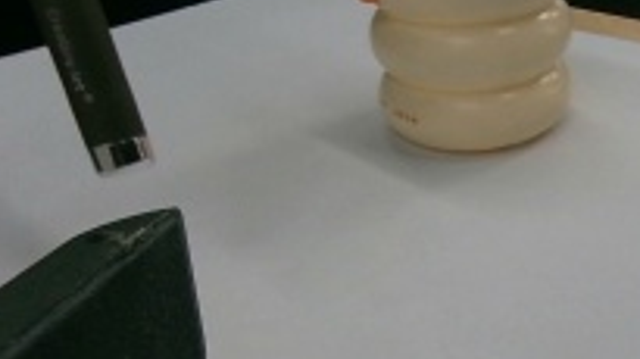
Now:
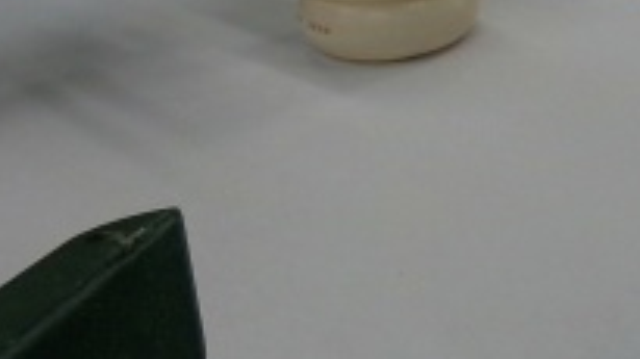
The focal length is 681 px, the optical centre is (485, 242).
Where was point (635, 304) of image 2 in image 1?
out of view
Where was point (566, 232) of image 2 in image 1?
out of view
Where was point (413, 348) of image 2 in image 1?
out of view
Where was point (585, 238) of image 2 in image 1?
out of view
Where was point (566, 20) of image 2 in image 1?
out of view
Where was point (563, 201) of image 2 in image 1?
out of view
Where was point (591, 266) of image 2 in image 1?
out of view
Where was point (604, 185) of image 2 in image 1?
out of view
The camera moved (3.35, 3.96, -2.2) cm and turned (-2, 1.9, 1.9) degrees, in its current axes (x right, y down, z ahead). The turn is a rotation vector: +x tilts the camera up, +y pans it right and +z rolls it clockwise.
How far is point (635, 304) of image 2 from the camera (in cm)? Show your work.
Same point in image 1: out of view, so can't triangulate
Depth by eye ≈ 20.5 cm
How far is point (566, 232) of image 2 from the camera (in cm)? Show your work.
Same point in image 1: out of view, so can't triangulate
Depth by eye ≈ 23.7 cm
